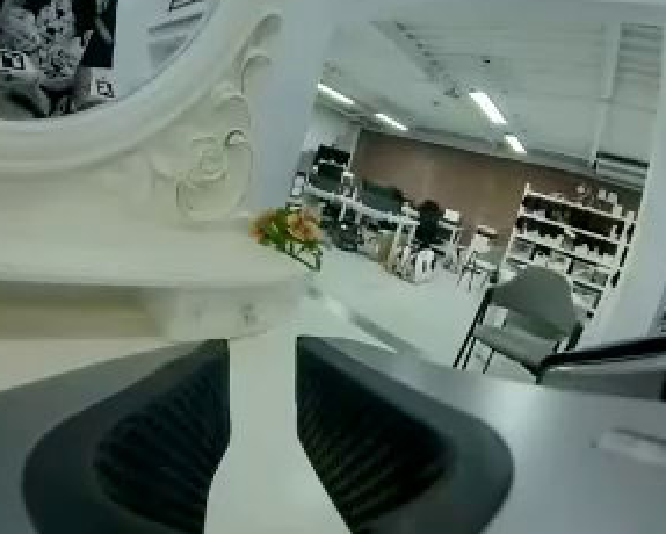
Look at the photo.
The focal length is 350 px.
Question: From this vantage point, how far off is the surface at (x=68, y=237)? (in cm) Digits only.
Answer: 27.9

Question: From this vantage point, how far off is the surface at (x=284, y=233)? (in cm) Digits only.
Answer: 50.1

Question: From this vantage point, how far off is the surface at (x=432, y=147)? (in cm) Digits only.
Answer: 515.8

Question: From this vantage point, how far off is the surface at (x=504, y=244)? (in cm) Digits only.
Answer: 512.6

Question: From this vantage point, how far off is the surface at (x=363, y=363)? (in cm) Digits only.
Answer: 9.8

